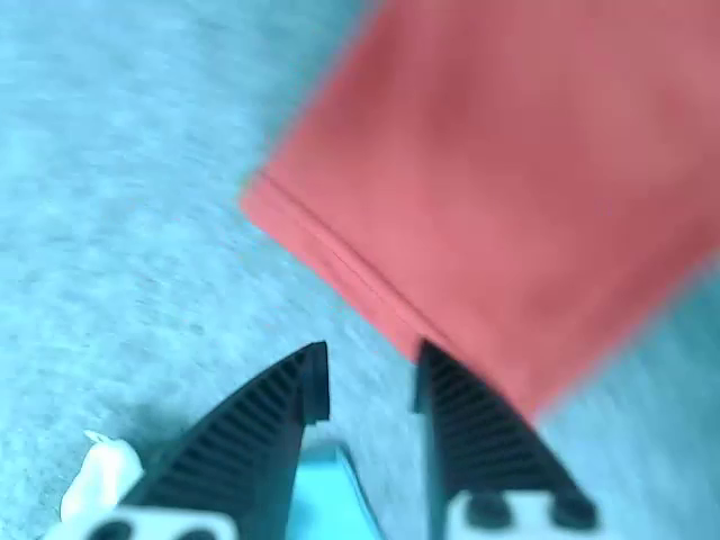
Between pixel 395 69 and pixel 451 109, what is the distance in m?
0.023

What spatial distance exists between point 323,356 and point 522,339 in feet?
0.294

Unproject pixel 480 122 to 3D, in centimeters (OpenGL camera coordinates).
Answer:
(4.3, 4.8, -17.1)

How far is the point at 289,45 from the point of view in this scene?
0.583 feet

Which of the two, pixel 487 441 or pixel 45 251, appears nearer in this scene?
pixel 487 441

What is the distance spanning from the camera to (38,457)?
250mm

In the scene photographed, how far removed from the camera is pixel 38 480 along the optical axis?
10.00 inches

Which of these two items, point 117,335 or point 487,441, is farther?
point 117,335

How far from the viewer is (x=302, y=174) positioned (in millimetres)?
188

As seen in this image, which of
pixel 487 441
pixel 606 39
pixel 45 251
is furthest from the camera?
pixel 45 251

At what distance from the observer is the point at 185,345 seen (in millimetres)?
218

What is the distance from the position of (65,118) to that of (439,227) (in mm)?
148

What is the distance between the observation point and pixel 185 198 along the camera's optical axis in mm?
199

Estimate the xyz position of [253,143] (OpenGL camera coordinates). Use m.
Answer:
(-0.036, 0.045, -0.189)

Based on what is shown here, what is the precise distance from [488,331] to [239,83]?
128 millimetres

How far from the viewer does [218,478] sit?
8.9cm

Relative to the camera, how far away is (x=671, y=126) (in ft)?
0.529

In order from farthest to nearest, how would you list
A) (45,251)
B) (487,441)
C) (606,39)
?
(45,251), (606,39), (487,441)

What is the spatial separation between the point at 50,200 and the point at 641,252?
8.84 inches

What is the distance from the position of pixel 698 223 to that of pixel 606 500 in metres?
0.114

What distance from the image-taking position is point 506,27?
16.1 centimetres

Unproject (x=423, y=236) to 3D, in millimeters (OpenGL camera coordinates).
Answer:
(27, 11, -187)
